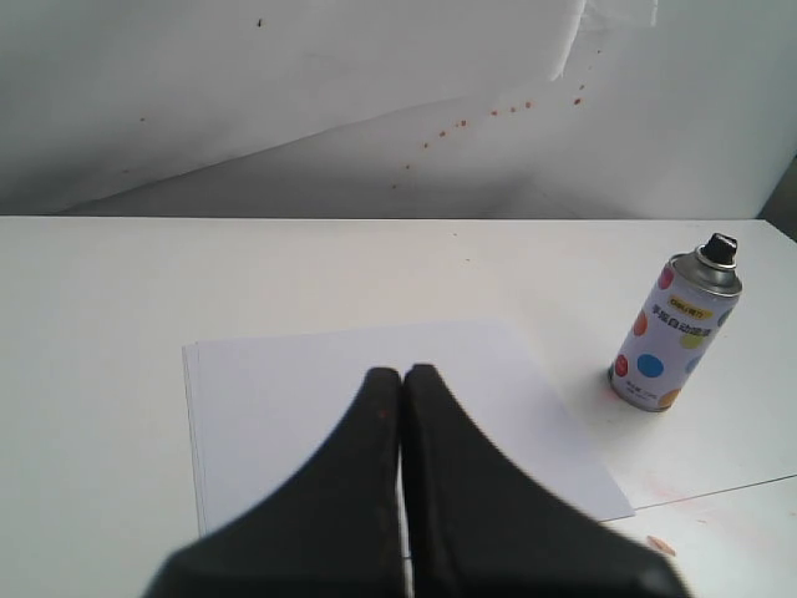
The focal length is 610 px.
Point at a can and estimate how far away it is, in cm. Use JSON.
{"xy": [693, 298], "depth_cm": 48.3}
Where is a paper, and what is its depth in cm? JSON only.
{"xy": [267, 398], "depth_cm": 47.4}
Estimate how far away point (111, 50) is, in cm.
59.5
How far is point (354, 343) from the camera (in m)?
0.542
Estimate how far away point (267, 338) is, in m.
0.524
